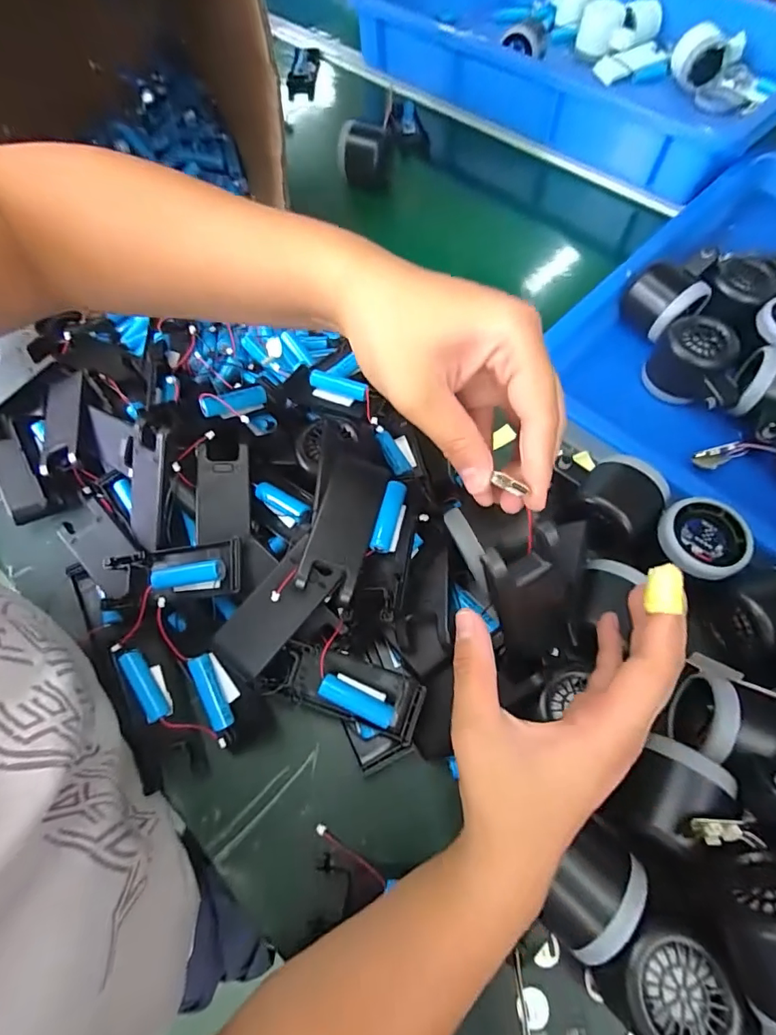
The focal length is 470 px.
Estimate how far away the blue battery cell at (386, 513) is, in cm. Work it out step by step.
Opposite edges: (400, 481), (380, 553)
Real size ≈ 5.1 cm
Size in pixels = sqrt((400 - 380)^2 + (553 - 481)^2) = 75 px
Distance from the camera = focal length * real size / size in pixels = 470 * 5.1 / 75 = 32.0 cm
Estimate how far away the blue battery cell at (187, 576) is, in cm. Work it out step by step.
Opposite edges: (149, 578), (225, 572)
Real size ≈ 5.2 cm
Size in pixels = sqrt((225 - 149)^2 + (578 - 572)^2) = 76 px
Distance from the camera = focal length * real size / size in pixels = 470 * 5.2 / 76 = 32.2 cm
